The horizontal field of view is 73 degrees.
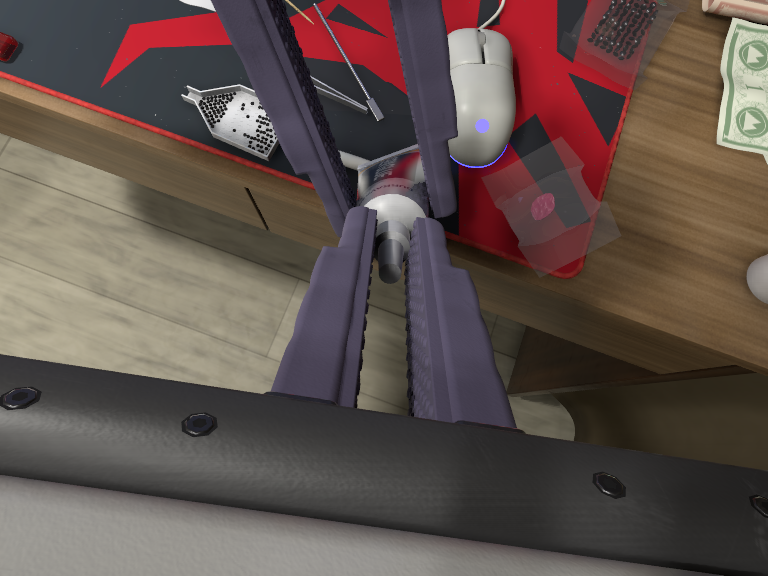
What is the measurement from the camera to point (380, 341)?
1148mm

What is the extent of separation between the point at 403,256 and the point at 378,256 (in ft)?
0.041

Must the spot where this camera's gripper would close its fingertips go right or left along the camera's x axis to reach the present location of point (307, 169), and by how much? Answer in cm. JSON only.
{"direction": "left", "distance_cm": 3.4}

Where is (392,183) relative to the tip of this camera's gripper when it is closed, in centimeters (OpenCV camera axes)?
(0.1, -2.7, 2.0)

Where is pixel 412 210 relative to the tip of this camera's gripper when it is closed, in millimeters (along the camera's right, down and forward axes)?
(9, -13, 6)

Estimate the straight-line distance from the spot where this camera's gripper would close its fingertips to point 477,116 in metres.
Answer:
0.235

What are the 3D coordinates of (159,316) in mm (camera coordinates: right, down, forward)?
(-496, 63, 1141)

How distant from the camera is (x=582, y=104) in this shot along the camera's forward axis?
1.467 feet

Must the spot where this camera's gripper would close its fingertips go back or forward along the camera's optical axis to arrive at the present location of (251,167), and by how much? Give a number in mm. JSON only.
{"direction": "forward", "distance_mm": 215}

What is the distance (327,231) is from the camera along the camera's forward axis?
0.483 metres

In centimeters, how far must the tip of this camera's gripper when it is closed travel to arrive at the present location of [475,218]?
22.6

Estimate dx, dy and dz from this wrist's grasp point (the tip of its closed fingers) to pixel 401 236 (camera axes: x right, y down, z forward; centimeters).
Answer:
(0.4, -0.1, -0.9)

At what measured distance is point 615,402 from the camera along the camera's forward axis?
88.2 centimetres

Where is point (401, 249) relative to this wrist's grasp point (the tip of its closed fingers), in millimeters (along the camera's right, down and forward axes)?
(4, 4, -13)

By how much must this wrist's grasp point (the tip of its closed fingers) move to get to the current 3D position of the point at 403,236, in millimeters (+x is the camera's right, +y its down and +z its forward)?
(4, -1, -9)

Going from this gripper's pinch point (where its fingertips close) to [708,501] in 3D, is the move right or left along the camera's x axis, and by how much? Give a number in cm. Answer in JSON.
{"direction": "right", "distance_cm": 4.4}

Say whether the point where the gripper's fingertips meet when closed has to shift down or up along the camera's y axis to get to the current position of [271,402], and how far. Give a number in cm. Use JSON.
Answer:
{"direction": "down", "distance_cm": 3.6}

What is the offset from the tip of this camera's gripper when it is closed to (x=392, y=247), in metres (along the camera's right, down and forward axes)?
(0.000, 0.004, -0.016)

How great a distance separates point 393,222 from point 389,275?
0.033m
